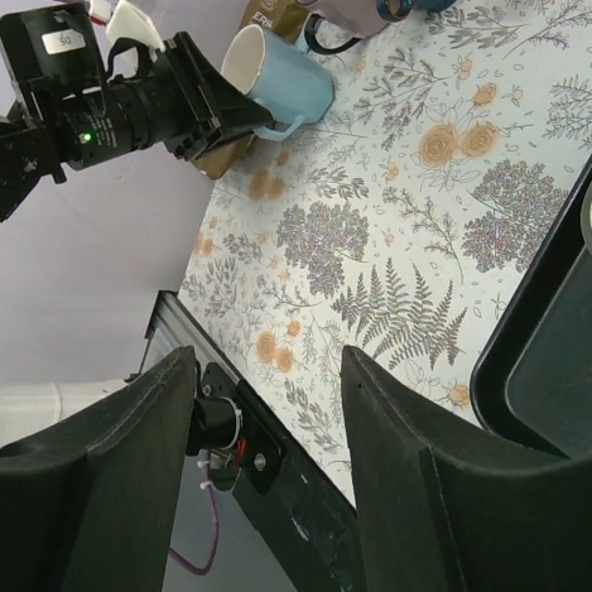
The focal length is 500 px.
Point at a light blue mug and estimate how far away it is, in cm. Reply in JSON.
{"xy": [266, 68], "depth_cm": 50.3}
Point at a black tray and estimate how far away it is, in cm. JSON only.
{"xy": [572, 378], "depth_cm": 33.4}
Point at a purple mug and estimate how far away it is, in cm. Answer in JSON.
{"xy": [349, 8], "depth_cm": 48.4}
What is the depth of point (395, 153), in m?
0.48
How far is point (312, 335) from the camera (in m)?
0.55
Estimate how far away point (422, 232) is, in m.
0.45
